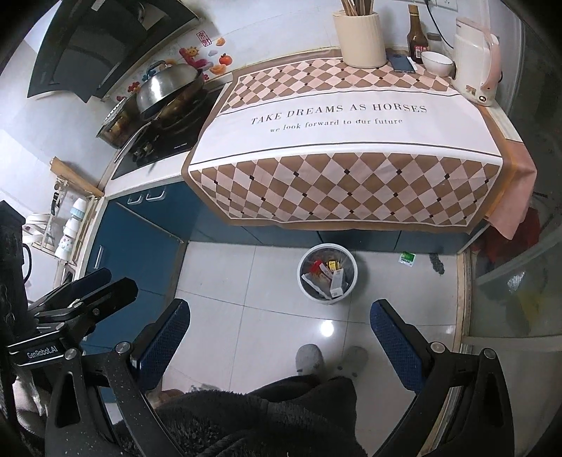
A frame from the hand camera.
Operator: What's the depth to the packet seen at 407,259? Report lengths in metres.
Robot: 0.951 m
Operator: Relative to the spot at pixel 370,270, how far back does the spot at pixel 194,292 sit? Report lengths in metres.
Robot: 0.304 m
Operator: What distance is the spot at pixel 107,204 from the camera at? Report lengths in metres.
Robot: 0.884 m
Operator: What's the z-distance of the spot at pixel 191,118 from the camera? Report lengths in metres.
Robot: 0.702 m
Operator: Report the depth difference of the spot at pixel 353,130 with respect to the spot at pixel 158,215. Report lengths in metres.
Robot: -0.599 m
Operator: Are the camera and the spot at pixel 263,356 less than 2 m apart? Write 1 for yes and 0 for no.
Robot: 1
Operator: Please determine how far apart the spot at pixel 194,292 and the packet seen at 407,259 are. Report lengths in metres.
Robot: 1.261 m
